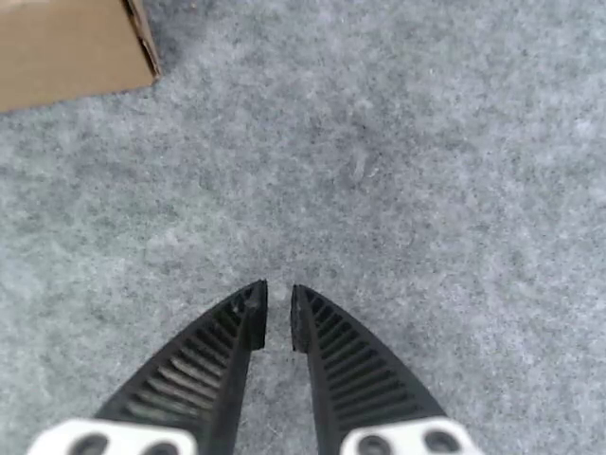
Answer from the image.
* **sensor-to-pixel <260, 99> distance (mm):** 142
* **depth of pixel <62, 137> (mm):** 133
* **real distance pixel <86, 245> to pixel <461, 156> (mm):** 127
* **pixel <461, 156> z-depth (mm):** 150
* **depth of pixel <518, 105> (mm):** 155
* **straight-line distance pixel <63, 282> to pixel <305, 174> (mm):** 82
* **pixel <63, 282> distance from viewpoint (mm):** 130
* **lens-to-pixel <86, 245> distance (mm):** 132
